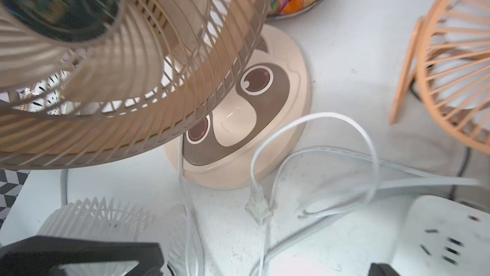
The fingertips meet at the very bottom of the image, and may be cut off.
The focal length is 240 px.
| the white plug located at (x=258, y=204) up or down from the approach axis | down |
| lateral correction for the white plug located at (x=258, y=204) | right |
